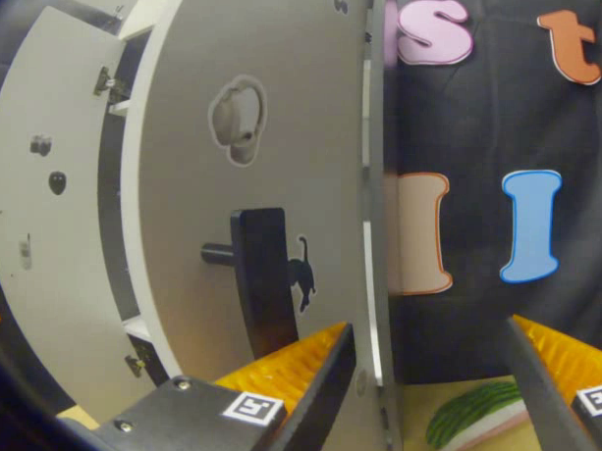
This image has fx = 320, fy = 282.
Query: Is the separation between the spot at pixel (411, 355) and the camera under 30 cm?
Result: No
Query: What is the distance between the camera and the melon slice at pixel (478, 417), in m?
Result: 0.43 m
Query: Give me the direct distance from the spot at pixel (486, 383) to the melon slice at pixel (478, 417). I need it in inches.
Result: 9 in
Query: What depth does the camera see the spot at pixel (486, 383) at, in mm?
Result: 605 mm
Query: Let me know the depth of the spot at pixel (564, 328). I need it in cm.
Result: 57 cm
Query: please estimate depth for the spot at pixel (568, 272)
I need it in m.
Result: 0.55 m
